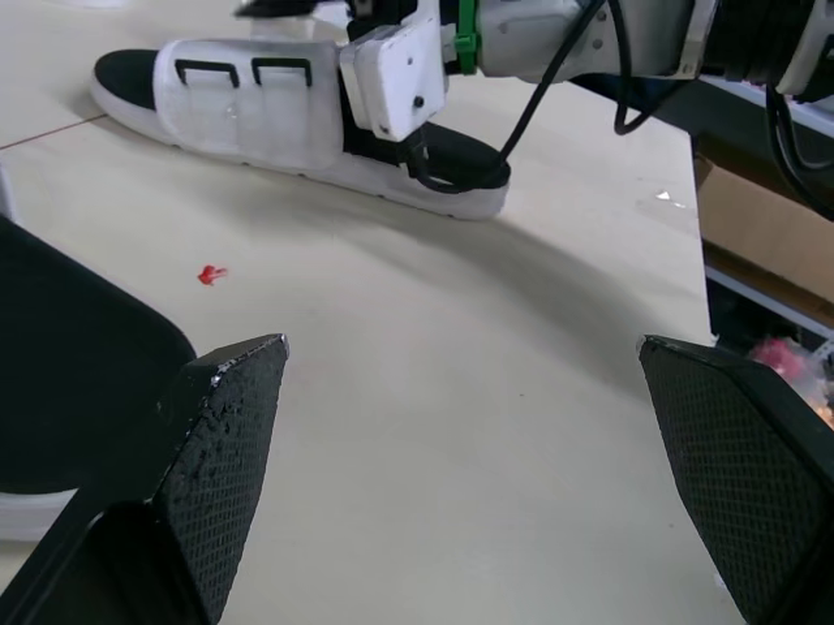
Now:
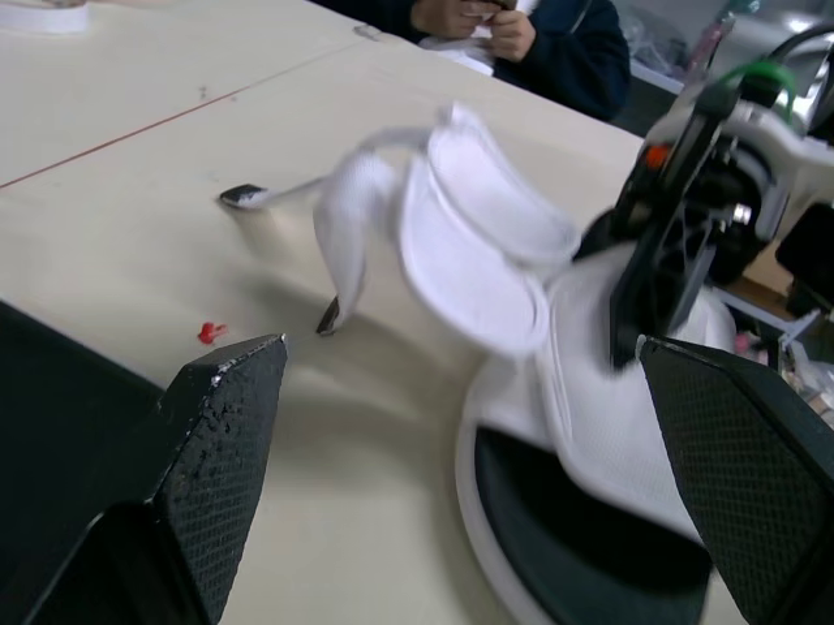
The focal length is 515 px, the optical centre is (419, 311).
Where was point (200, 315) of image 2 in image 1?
[199, 258]
